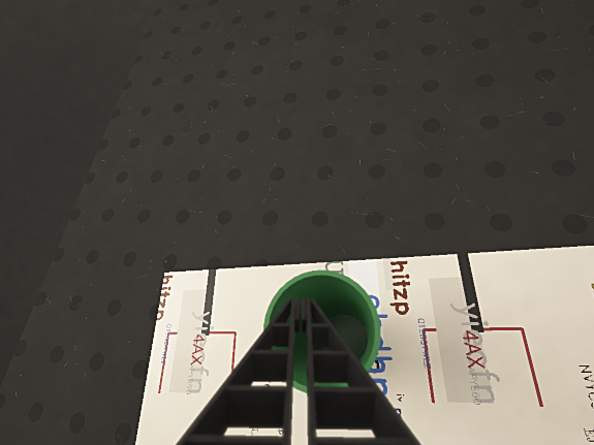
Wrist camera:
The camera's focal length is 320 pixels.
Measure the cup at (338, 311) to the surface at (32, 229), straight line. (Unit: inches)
68.0
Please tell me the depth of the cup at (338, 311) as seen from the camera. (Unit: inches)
10.8
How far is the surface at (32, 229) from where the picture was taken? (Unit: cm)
147.6
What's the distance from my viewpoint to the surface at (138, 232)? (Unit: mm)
386
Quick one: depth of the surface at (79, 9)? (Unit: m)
2.166
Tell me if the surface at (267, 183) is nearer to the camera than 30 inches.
Yes
